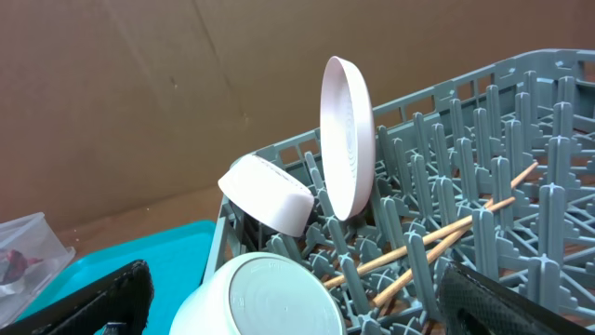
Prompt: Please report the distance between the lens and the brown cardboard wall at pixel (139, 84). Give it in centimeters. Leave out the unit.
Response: 58

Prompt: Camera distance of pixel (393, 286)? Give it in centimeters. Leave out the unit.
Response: 25

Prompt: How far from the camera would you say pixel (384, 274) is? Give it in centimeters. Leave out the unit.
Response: 27

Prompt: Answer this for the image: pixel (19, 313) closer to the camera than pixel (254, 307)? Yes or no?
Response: no

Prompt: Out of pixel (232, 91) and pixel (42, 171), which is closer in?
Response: pixel (232, 91)

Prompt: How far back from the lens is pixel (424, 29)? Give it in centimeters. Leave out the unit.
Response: 51

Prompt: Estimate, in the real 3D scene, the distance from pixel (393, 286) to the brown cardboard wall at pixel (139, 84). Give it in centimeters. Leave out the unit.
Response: 57

